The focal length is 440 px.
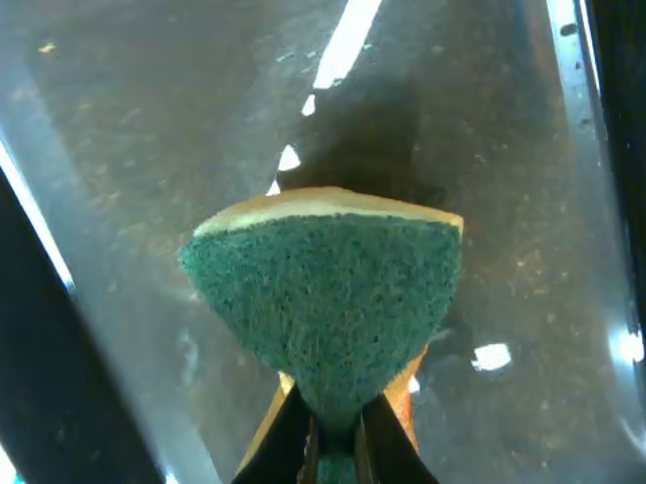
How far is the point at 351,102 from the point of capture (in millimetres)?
121

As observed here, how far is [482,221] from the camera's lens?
127 mm

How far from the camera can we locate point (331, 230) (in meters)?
0.07

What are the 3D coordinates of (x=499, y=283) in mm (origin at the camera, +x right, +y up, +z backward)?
(54, -13, -132)

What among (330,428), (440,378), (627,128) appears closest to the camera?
(330,428)

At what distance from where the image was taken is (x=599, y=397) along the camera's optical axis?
14.0 cm

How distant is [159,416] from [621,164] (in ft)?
0.55

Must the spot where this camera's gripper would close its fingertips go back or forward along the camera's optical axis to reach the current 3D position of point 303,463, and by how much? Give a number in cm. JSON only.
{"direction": "back", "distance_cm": 2.8}

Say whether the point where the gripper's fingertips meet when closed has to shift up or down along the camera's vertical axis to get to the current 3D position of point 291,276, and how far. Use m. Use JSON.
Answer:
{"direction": "up", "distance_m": 0.028}

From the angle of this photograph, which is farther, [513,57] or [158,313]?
[158,313]

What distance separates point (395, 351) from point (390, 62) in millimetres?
80

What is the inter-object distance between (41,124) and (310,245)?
0.10 meters

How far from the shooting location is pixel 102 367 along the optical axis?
0.15 meters

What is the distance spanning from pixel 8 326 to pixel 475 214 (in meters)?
0.14

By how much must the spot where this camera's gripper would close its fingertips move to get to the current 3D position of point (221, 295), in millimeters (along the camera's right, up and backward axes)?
(-21, 25, 13)

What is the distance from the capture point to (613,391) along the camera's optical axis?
139 millimetres

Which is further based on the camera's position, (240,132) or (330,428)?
(240,132)

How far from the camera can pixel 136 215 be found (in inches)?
5.31

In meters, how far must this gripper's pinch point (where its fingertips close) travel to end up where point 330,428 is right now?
0.02

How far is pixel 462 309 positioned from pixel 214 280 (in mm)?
85

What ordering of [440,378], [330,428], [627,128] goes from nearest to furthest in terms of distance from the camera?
[330,428] → [627,128] → [440,378]

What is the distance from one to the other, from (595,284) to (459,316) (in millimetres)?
42

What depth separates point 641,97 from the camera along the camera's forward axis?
10.5cm

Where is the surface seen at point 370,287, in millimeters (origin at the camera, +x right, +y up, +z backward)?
(8, -8, -75)

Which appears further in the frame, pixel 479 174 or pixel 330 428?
pixel 479 174

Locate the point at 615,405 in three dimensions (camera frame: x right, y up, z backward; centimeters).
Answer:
(9.7, -5.4, -14.1)

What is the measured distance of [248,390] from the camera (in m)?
0.15
